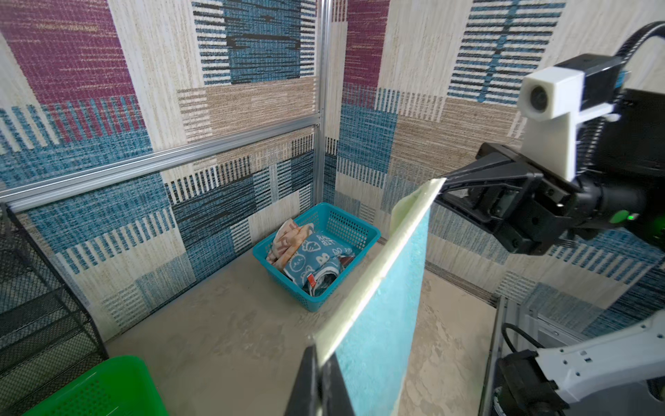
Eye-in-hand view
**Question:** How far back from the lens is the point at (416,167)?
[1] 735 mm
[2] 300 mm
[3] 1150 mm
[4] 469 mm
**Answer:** [1] 735 mm

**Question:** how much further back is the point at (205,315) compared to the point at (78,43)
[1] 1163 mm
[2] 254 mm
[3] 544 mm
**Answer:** [2] 254 mm

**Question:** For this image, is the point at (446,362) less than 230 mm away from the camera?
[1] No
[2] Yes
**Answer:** [1] No

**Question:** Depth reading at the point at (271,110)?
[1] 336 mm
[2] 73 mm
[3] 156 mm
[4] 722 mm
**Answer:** [4] 722 mm

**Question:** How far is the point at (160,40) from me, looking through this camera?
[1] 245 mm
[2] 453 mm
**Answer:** [2] 453 mm

